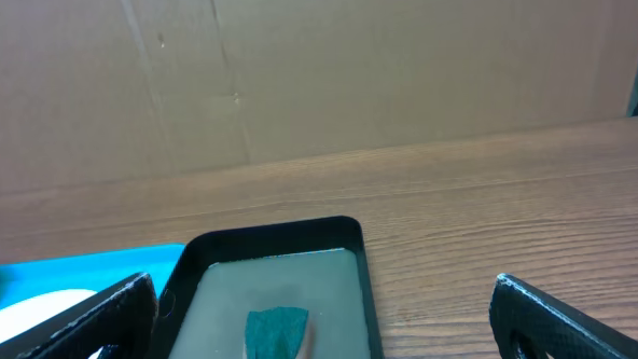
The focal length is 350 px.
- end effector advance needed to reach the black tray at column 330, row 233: 10 inches
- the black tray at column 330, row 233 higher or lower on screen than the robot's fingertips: higher
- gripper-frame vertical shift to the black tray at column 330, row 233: 6 inches down
